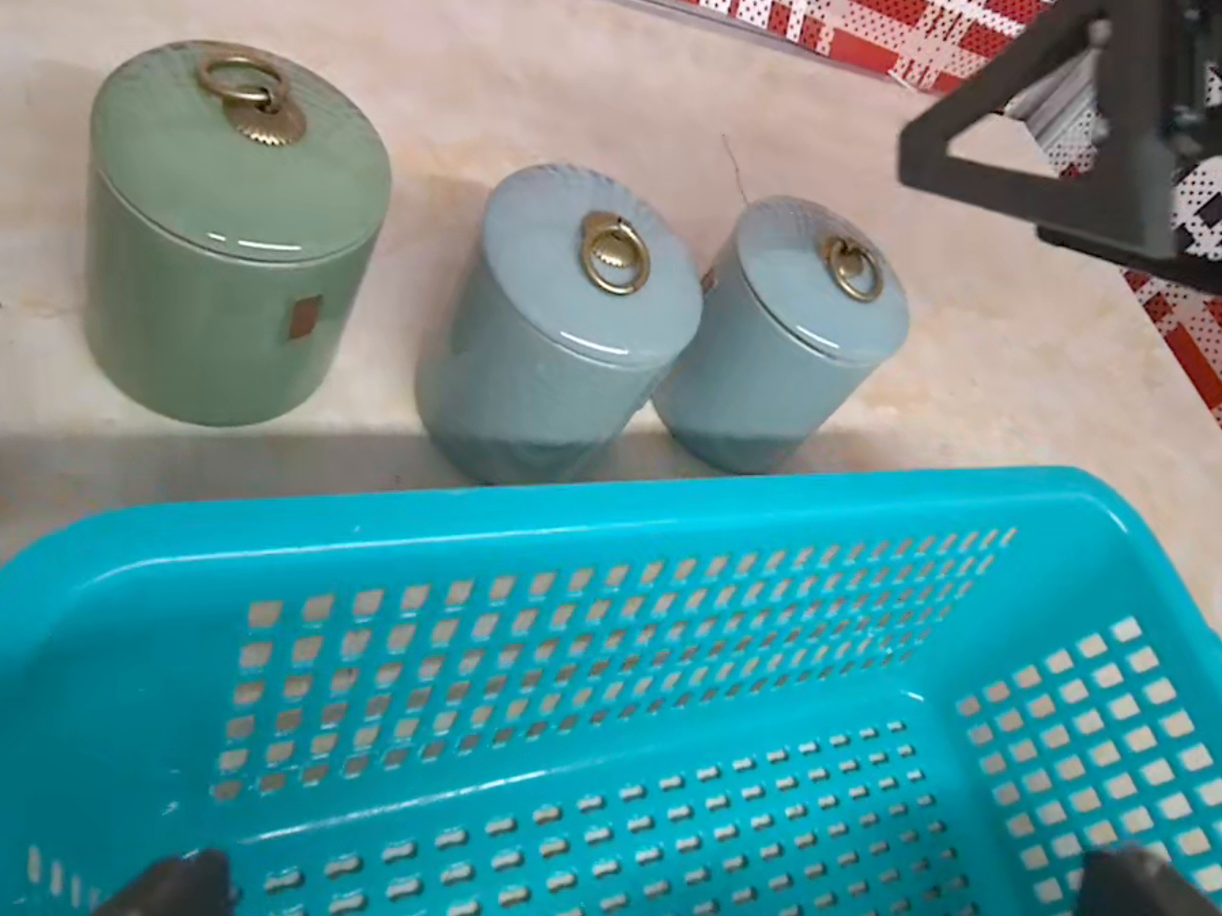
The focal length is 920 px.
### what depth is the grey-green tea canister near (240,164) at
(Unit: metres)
That's 0.253 metres.

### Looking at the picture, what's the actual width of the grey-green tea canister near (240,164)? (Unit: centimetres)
Around 7.8 centimetres, I'd say.

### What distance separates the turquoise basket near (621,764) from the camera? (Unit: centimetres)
Maybe 30.4 centimetres.

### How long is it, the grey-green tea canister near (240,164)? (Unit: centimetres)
Best guess, 11.1 centimetres.

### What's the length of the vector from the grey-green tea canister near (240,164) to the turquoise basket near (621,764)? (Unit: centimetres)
Close to 21.0 centimetres.

